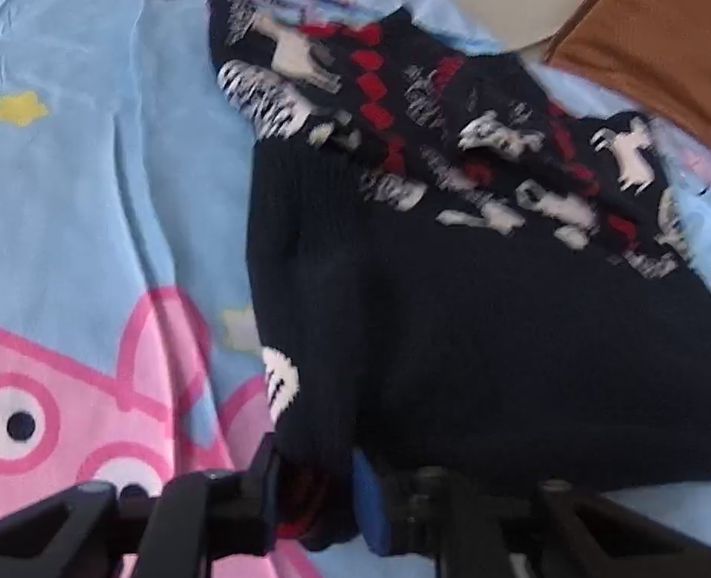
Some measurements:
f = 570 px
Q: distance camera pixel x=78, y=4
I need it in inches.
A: ~11.4 inches
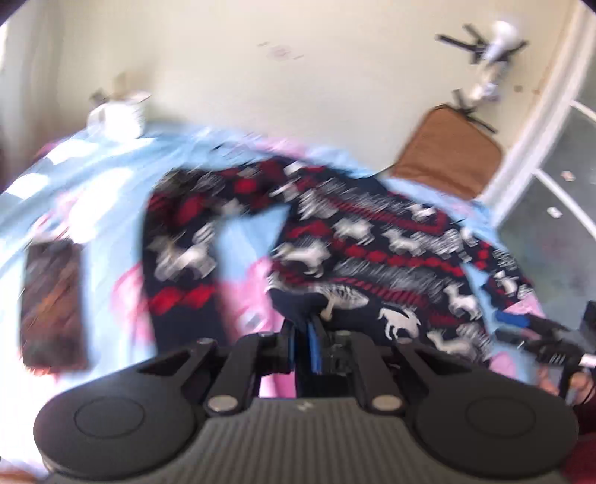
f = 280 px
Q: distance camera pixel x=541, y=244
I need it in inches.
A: ~22.9 inches
